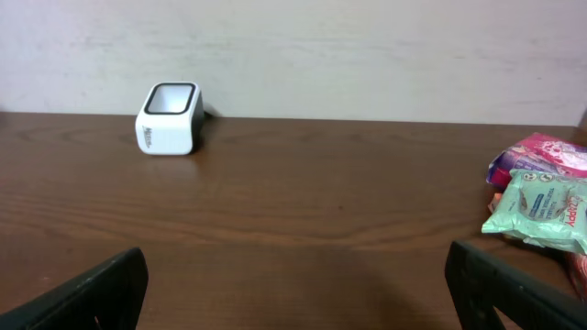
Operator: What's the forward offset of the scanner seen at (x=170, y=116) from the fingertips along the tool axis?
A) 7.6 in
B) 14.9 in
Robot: B
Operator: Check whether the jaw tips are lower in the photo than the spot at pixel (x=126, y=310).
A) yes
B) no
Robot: B
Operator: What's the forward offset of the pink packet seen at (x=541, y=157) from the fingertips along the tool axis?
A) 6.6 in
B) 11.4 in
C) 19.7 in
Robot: B
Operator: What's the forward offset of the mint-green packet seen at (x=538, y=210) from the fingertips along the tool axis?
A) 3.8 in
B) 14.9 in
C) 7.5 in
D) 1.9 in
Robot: C
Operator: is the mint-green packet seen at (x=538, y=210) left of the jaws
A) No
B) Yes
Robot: A
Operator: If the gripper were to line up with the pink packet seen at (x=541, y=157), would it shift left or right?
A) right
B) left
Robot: A
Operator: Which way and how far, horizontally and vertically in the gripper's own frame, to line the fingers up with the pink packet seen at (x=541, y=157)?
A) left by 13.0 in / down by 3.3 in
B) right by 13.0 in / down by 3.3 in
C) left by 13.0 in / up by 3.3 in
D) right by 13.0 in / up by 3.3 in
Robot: B
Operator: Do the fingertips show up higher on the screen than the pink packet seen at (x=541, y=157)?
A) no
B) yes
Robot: A
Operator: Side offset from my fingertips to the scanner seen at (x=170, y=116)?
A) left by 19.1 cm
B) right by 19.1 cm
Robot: A
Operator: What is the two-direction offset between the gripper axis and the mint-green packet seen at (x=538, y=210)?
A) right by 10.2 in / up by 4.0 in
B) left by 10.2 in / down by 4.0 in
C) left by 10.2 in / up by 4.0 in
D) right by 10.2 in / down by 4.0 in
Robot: D
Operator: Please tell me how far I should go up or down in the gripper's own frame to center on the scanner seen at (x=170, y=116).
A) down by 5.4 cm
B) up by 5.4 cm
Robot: A
